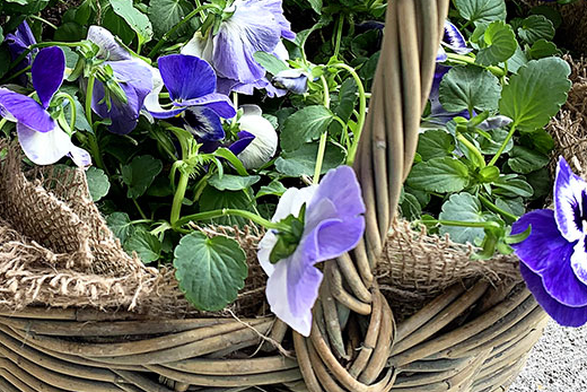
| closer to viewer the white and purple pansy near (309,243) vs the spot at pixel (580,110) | white and purple pansy near (309,243) |
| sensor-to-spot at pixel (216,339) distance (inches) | 24.9 |
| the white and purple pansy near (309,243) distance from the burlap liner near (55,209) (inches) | 4.6 |
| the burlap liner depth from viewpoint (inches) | 25.5 |
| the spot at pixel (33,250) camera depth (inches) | 25.6 |
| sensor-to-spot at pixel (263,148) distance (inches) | 27.9 |
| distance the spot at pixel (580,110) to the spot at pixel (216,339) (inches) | 8.2 |
